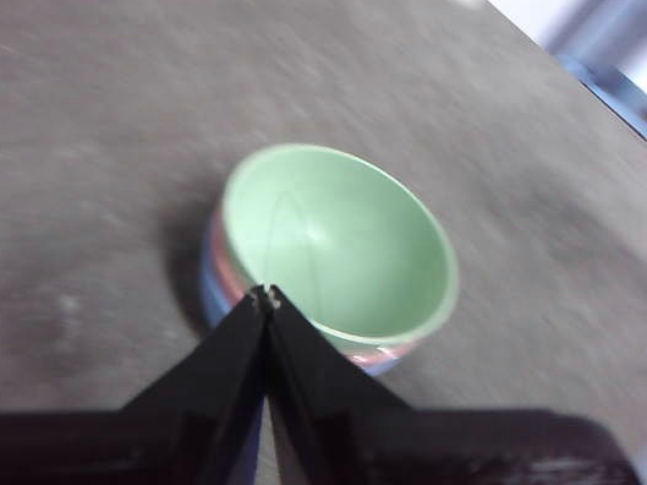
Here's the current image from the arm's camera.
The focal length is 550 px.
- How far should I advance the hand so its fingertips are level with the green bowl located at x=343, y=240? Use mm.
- About 270 mm.
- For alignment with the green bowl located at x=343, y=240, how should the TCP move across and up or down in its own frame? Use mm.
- Right by 60 mm, down by 112 mm.
